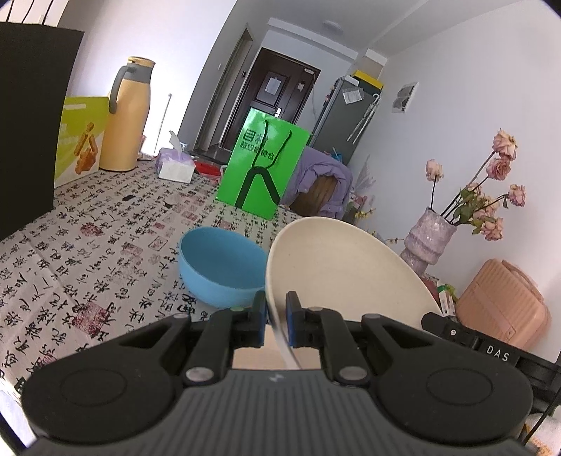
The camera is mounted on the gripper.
Prompt: Depth estimate for the table located at x=87, y=252, please. (in millimeters) Digits only.
Response: 346

Prompt: Depth estimate for the round cream-coloured plate located at x=336, y=266, please. (in millimeters) Digits only.
Response: 235

Prompt: Depth estimate for the spot at pixel x=417, y=135, please. (in millimeters) Digits only.
Response: 1760

Prompt: Depth estimate for the spot at pixel x=291, y=449, please. (in millimeters) Digits only.
Response: 36

Prompt: Depth estimate for the spot at pixel x=254, y=255, please. (in millimeters) Digits only.
Response: 449

Prompt: Depth estimate for the spot at pixel x=352, y=217, please. (in millimeters) Digits only.
Response: 2405

